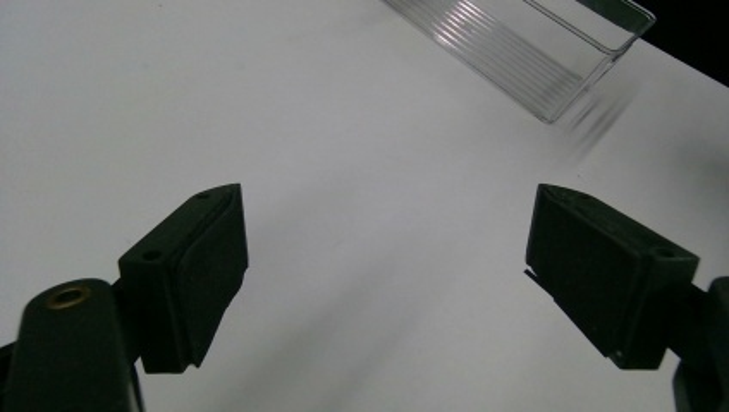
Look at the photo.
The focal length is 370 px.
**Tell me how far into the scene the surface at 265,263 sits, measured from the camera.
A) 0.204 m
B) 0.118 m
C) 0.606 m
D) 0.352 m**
A

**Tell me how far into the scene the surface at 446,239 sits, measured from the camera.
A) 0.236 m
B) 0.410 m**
A

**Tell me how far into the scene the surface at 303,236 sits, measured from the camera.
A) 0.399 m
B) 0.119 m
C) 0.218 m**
C

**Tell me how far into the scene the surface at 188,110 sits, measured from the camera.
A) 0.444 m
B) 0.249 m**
B

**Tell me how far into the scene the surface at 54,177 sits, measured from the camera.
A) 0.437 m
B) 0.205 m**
B

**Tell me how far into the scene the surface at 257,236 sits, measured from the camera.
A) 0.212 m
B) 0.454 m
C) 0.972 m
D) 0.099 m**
A

